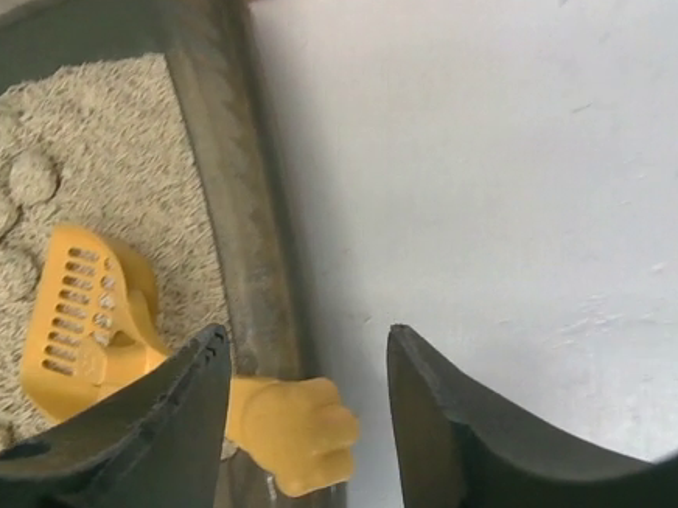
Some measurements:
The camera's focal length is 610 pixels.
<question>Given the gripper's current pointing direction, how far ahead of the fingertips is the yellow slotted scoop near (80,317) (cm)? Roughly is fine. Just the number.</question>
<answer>12</answer>
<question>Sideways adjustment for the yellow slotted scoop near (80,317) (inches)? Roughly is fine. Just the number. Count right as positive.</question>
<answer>-5</answer>
